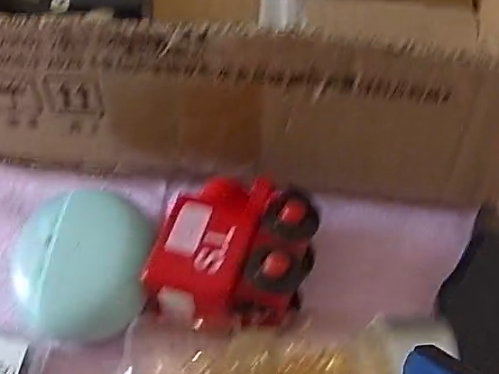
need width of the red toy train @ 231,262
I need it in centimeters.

5 cm.

